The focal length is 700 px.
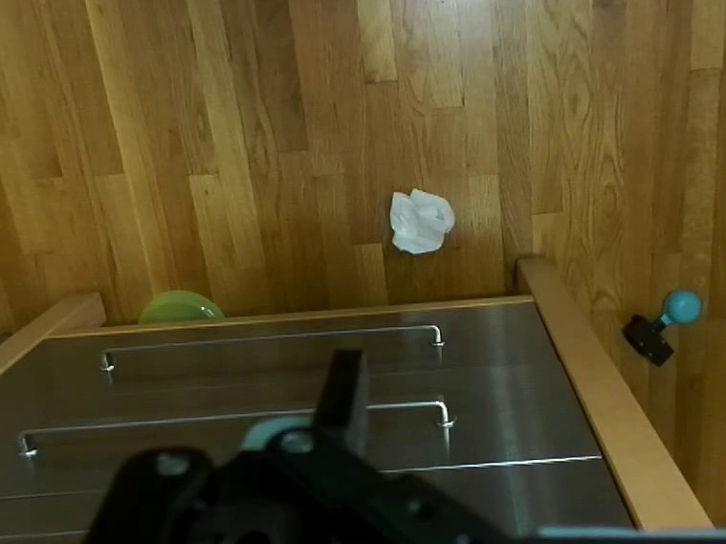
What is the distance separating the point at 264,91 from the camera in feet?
4.16

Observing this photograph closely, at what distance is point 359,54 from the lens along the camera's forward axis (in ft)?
4.06

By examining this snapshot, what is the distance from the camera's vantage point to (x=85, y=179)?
134.0cm

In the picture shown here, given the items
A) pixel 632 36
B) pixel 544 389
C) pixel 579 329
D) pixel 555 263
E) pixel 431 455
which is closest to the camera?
pixel 431 455

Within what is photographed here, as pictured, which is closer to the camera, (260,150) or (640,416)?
(640,416)

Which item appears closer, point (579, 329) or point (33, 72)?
point (579, 329)

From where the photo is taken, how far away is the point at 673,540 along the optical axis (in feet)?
0.30

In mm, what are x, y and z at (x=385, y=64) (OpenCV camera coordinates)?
(40, -360, 1238)

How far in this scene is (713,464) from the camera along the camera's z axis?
1.47 m

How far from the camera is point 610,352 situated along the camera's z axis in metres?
1.39

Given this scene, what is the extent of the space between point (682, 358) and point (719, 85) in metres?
0.54

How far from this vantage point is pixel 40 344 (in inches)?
45.89

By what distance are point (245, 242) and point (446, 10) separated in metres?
0.55

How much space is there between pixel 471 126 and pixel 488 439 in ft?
2.23

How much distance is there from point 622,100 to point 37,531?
1.10m

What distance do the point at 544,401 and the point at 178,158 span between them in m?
0.82

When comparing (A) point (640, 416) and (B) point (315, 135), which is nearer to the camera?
(A) point (640, 416)

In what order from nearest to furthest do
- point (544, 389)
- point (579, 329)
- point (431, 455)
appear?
point (431, 455), point (544, 389), point (579, 329)

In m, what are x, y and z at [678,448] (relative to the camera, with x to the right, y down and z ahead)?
(0.687, 0.386, 1.465)

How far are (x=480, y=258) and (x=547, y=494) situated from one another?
2.425ft

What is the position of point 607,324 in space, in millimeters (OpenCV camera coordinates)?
(494, 106, 1378)

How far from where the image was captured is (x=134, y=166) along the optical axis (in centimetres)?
132.7

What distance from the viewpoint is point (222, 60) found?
1255 mm
